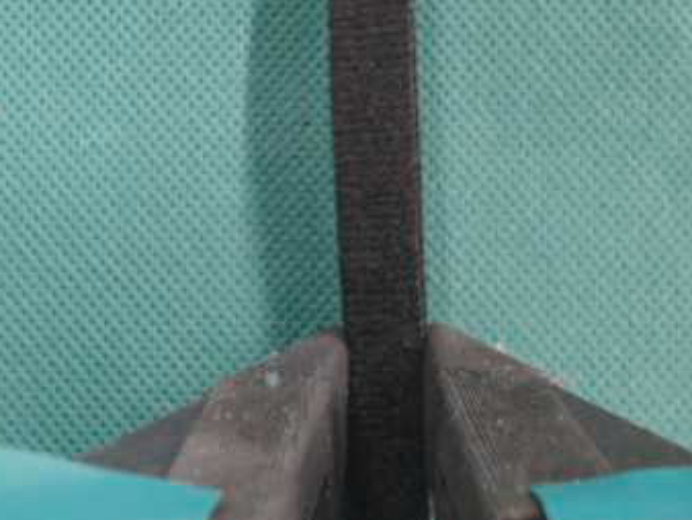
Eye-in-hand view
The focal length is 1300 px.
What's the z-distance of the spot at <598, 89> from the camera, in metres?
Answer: 0.142 metres.
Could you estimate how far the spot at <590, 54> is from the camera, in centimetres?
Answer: 14.3 centimetres.
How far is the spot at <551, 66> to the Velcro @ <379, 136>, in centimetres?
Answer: 2.0 centimetres.
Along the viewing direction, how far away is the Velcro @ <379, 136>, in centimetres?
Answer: 14.7 centimetres.
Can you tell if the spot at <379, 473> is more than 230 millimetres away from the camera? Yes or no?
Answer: No.
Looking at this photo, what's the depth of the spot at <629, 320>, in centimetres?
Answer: 14.0 centimetres.
